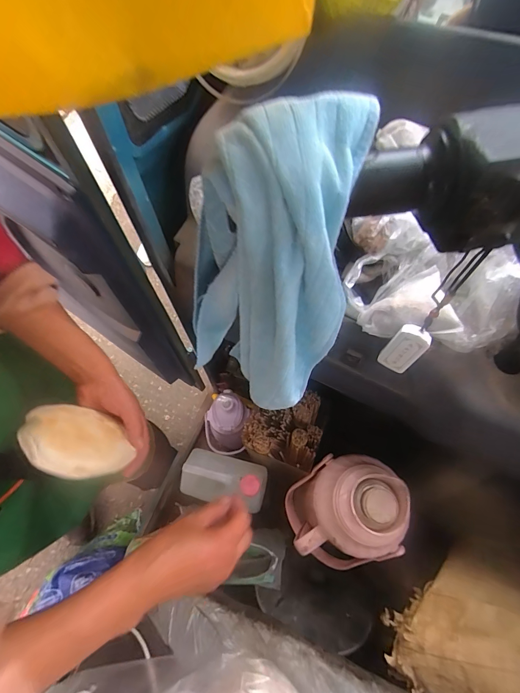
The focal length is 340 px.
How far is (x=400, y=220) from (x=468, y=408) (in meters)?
0.203

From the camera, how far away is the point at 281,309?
0.691ft

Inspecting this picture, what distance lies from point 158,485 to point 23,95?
91.2 cm

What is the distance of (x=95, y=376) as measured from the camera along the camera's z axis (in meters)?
0.424

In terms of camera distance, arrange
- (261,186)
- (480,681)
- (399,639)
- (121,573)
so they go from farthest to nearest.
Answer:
(399,639)
(480,681)
(121,573)
(261,186)

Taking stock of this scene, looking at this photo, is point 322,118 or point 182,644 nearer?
point 322,118

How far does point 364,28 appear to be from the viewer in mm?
315

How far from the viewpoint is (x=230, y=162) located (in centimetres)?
15.8

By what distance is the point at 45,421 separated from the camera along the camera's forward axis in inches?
13.88

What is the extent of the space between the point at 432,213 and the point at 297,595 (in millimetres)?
665

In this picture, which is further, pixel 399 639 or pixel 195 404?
pixel 195 404

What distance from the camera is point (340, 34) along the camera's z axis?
1.102 feet

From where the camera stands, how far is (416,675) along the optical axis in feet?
1.426

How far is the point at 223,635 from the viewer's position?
417 mm

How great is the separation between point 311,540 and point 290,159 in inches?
20.92

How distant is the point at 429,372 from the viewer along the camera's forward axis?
1.178ft

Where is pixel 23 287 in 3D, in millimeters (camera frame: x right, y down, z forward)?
(-242, -61, 345)

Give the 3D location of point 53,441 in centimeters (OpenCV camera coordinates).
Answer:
(-20.8, 9.6, 34.0)

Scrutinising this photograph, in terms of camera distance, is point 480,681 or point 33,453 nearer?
point 33,453

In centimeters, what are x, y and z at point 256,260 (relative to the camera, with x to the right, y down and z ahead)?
(-0.2, -4.8, 18.7)

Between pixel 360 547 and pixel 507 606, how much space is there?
18.6 cm

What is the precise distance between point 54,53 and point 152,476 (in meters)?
0.920

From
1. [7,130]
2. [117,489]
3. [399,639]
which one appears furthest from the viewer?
[117,489]
